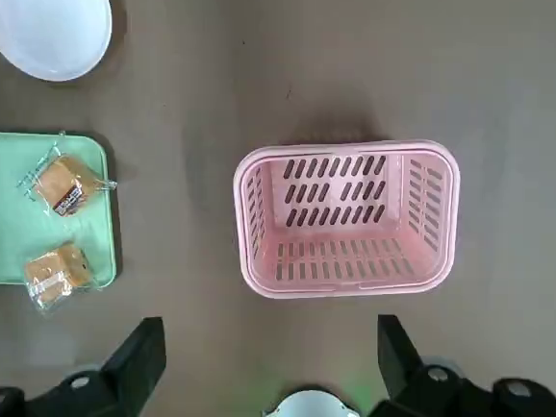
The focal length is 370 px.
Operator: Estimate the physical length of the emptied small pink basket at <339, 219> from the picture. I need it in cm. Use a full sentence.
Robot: The estimated length of the emptied small pink basket at <339, 219> is 27.2 cm.
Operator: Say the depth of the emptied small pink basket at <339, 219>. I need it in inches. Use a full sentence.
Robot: Measured from the camera, the emptied small pink basket at <339, 219> is 24.4 in away.
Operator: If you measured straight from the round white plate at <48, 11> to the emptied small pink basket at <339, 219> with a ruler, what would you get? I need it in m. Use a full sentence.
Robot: The direct distance between the round white plate at <48, 11> and the emptied small pink basket at <339, 219> works out to 0.538 m.
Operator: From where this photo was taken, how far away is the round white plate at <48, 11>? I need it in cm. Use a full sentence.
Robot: The round white plate at <48, 11> is at a depth of 53.8 cm.
